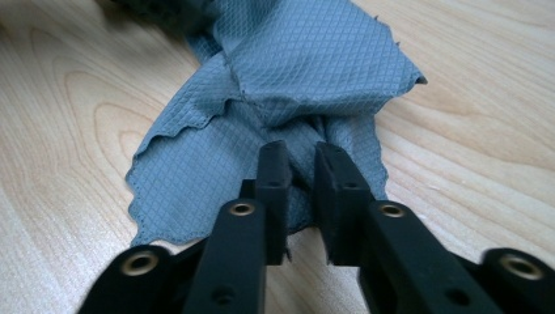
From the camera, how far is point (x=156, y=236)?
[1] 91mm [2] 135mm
[1]
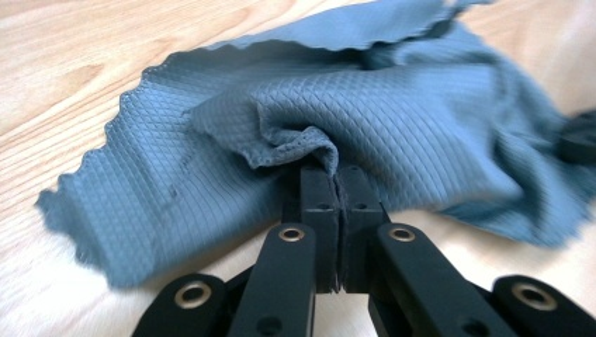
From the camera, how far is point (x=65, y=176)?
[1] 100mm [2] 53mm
[1]
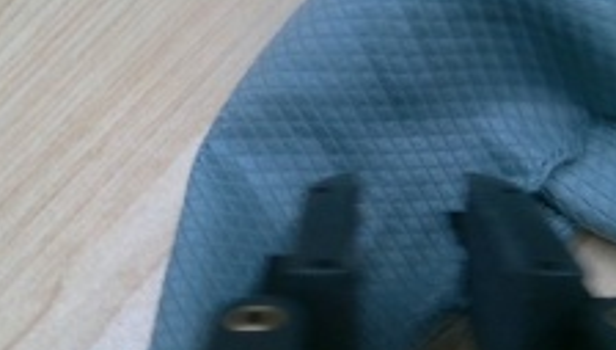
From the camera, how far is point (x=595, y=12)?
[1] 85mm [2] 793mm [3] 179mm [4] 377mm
[1]
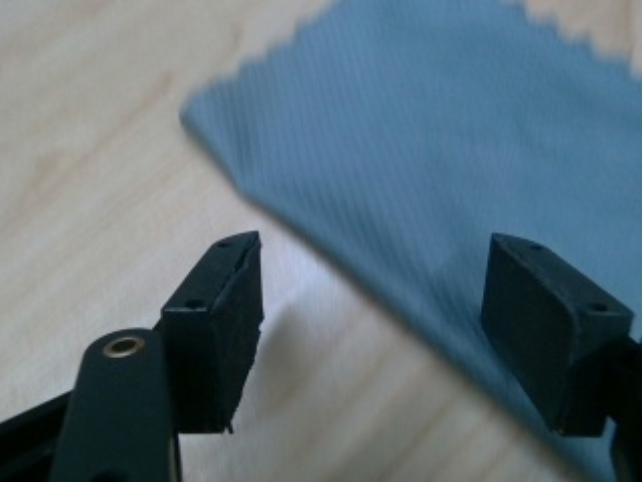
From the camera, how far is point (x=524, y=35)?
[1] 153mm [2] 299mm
[1]
